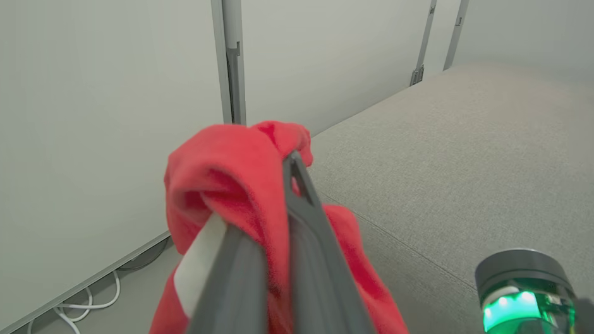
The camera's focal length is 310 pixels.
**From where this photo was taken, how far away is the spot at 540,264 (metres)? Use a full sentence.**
Seen from the camera, the spot at 540,264 lies at a depth of 0.153 m.

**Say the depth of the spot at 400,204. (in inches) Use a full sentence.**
The spot at 400,204 is at a depth of 18.6 in.

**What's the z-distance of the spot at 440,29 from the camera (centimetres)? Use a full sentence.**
The range from the camera to the spot at 440,29 is 135.9 cm.

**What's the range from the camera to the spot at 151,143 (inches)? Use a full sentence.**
The z-distance from the camera to the spot at 151,143 is 25.2 in.

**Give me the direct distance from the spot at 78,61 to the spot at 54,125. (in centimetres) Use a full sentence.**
Measured point to point, the spot at 78,61 and the spot at 54,125 are 11.6 cm apart.

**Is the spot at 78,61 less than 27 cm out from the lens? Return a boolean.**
false

